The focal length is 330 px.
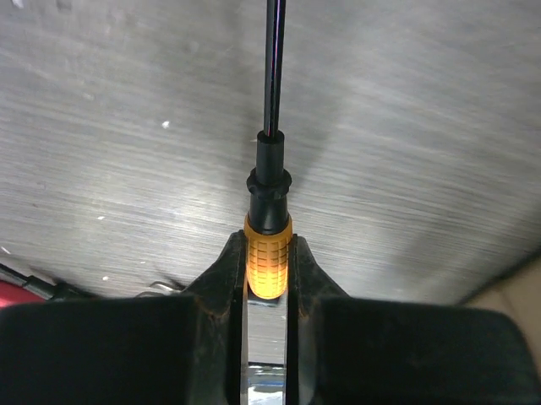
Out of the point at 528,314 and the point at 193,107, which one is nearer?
the point at 193,107

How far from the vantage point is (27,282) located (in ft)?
0.667

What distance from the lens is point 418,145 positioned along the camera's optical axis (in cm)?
14.7

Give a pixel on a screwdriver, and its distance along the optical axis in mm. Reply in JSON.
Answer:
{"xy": [269, 181], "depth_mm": 114}

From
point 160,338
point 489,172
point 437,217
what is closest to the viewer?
point 160,338

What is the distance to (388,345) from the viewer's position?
0.032m

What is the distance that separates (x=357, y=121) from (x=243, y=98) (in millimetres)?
47

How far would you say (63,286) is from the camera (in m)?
0.220

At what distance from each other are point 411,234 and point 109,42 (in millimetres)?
179

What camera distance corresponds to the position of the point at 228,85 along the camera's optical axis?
121 mm

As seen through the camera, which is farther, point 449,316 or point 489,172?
point 489,172

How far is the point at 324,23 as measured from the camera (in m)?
0.106

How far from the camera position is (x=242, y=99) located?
0.126 m

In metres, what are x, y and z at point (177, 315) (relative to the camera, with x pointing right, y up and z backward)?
(-0.009, -0.011, -0.034)

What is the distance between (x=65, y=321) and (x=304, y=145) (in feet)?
0.400

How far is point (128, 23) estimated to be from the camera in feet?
0.338

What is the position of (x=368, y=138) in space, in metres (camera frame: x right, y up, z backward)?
(0.042, 0.028, -0.143)
